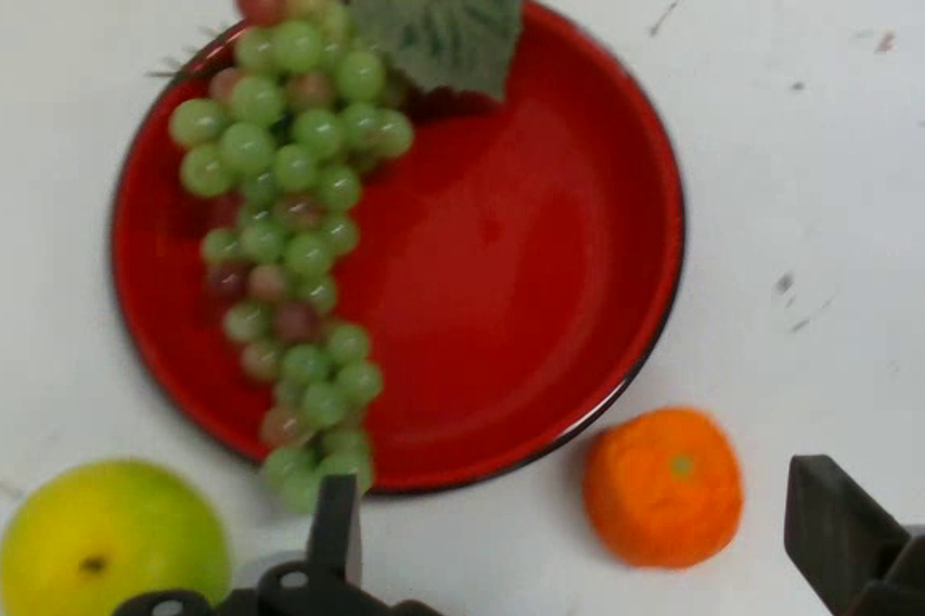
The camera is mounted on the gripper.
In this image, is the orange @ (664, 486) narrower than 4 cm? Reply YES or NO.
NO.
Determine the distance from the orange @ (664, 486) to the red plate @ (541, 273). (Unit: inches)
Somewhere around 4.6 in.
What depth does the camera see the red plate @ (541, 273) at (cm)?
About 41.8 cm.
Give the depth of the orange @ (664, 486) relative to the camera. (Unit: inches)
About 13.5 in from the camera.
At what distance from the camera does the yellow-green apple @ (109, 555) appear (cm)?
34.0 cm from the camera.
